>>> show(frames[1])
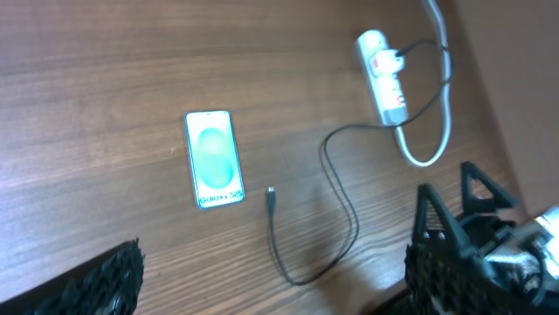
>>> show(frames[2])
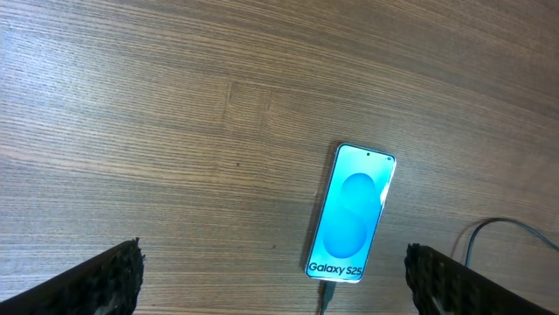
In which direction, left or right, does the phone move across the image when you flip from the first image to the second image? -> right
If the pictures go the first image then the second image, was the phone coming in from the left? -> yes
